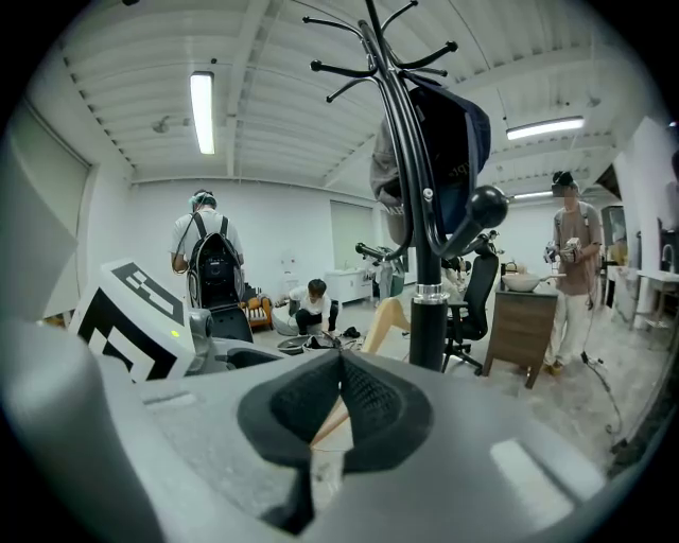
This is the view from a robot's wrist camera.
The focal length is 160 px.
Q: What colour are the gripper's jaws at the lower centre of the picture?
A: Black
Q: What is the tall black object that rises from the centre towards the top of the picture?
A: A coat rack
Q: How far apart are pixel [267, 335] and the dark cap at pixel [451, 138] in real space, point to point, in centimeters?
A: 273
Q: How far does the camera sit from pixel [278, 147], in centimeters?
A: 214
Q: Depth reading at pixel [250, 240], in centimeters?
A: 275
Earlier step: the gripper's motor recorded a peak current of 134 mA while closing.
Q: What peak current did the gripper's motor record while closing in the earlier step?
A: The gripper's motor recorded a peak current of 134 mA.
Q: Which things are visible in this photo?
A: The view includes a black coat rack with headwear hanging on it, three people, a black office chair, a wooden cabinet with a basin on top, ceiling lights and black-and-white markers.
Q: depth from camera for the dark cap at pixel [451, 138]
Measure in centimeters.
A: 17
